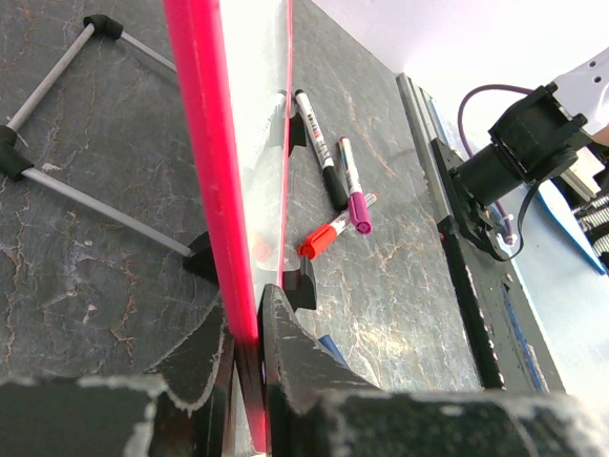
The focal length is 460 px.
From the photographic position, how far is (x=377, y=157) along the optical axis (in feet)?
1.618

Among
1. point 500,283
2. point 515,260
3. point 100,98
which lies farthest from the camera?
point 515,260

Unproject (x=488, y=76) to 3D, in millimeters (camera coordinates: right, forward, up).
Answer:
(321, 842, 268)

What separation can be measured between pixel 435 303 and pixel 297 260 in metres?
0.155

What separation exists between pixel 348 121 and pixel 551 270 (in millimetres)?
421

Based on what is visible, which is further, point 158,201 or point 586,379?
point 586,379

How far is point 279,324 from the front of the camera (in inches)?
4.20

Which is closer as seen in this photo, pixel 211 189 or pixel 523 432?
pixel 523 432

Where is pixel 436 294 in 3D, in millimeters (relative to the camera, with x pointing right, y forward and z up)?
(110, 397, -56)

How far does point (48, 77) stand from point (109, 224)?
0.302 ft

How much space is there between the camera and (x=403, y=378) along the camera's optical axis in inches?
11.61

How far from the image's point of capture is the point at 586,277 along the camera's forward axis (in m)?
0.832

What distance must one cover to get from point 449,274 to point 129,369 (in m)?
0.340

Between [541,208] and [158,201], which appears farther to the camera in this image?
[541,208]

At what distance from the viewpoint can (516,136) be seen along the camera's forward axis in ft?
1.766

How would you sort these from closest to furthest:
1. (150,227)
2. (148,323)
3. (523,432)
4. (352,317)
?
(523,432) → (148,323) → (150,227) → (352,317)

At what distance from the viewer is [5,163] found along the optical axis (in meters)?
0.180

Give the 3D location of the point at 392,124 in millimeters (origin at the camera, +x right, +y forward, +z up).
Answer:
(109, 597, 132)

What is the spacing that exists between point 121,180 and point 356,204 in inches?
7.15

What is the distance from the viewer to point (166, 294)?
0.205 m

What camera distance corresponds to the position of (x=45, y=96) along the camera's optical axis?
223 millimetres

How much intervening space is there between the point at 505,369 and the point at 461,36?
590 millimetres

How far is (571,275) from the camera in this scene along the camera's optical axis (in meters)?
0.773
